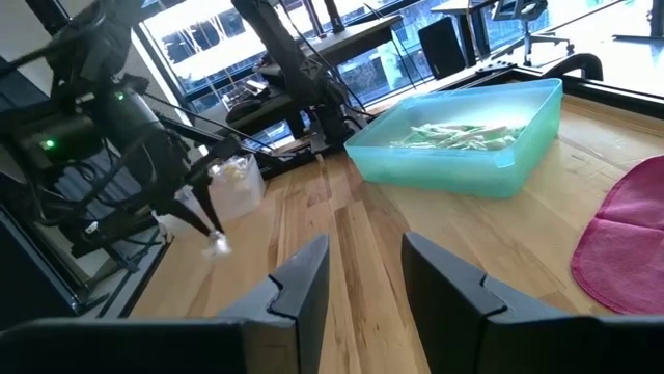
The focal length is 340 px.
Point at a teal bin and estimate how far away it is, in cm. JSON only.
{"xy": [485, 172], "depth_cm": 37.0}
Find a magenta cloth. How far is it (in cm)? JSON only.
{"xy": [618, 255], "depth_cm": 26.7}
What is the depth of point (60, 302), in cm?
224.7
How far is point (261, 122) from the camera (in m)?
1.02
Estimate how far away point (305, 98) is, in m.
0.64
